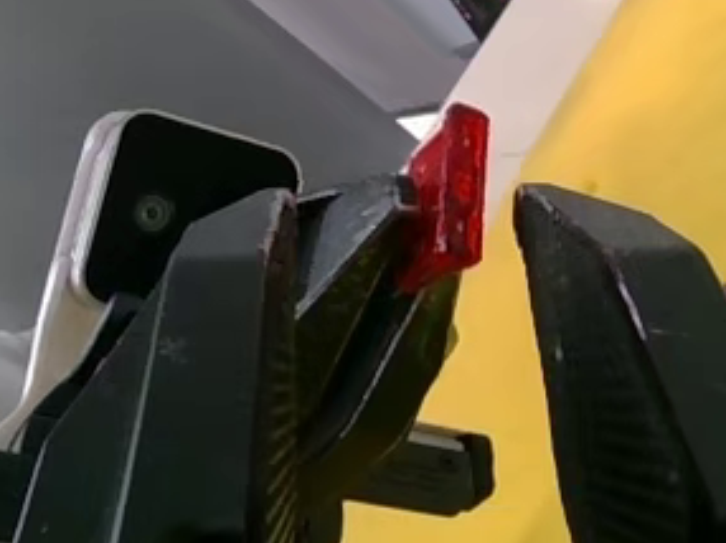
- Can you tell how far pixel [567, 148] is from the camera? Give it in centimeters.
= 51.5
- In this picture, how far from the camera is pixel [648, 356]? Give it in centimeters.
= 7.0
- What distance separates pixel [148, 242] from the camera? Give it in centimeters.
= 20.0
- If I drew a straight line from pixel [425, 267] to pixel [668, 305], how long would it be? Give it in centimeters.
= 3.4
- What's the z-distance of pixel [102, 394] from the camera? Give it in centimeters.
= 6.9
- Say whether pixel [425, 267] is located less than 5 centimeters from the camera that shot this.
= no
